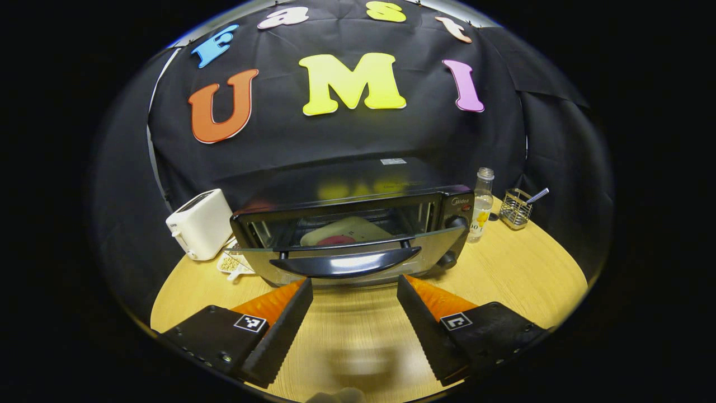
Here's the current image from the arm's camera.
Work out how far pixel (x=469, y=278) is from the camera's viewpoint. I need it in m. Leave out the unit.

0.255

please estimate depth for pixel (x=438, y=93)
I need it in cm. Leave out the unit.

48.1

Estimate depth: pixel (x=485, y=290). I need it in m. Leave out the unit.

0.219

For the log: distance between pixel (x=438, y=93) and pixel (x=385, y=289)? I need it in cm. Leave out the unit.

71.2

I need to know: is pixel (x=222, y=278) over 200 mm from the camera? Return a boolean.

true

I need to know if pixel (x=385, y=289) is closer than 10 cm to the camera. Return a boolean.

false

